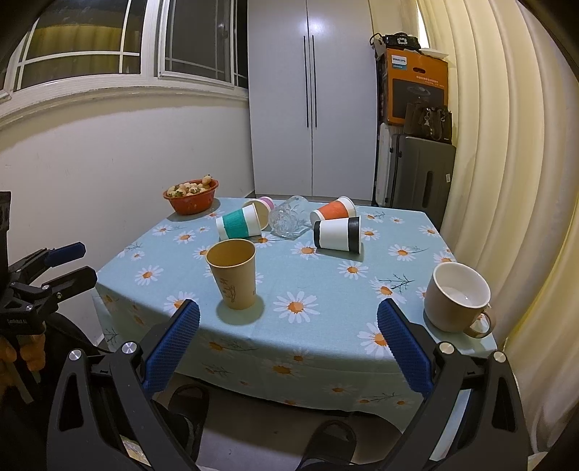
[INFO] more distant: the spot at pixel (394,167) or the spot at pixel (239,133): The spot at pixel (239,133)
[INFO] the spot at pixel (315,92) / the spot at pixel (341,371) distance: 1.72 m
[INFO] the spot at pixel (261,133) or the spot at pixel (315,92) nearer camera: The spot at pixel (315,92)
